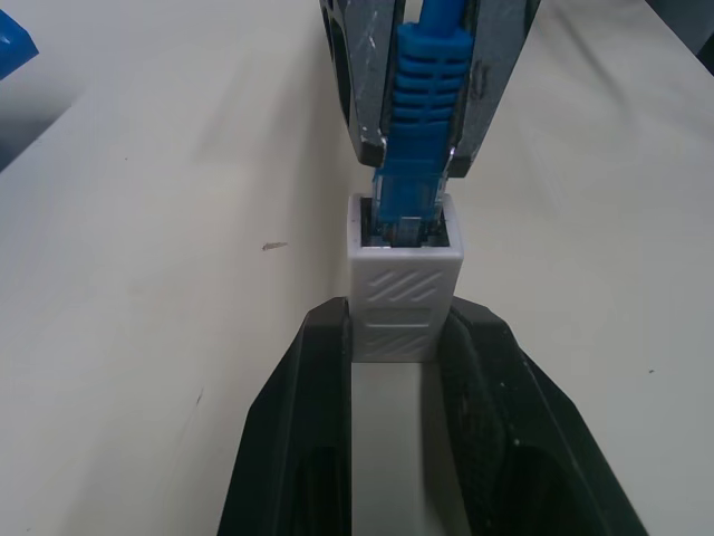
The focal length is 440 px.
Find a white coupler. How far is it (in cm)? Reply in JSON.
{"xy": [399, 295], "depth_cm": 8.1}
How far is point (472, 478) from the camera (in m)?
0.069
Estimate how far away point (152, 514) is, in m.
0.085
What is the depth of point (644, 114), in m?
0.183
